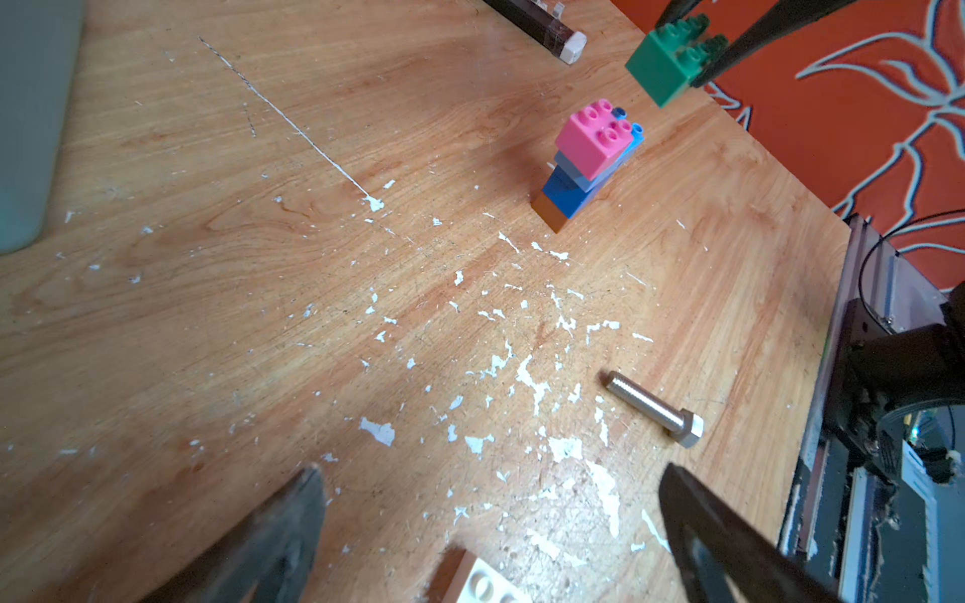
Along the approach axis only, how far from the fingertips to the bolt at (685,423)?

Still 10.1 cm.

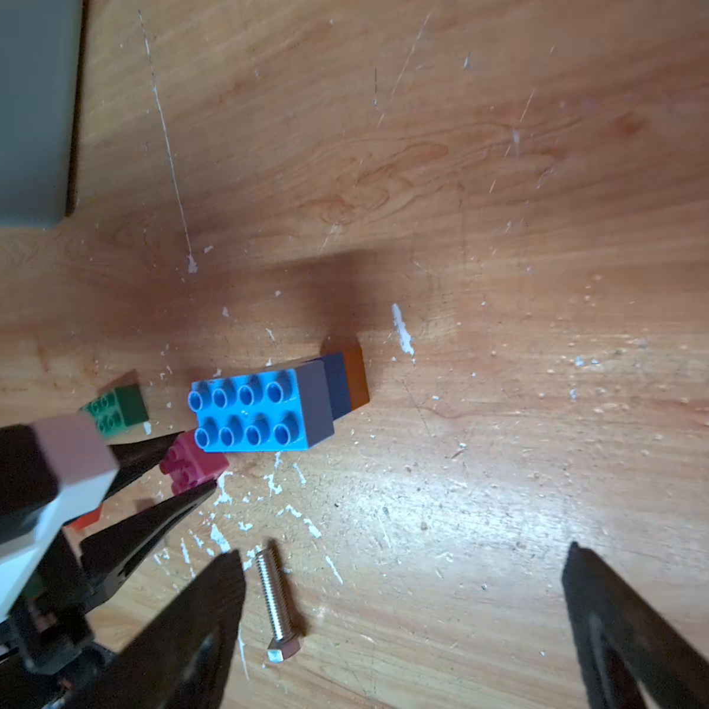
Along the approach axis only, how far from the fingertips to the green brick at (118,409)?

Still 19.9 cm.

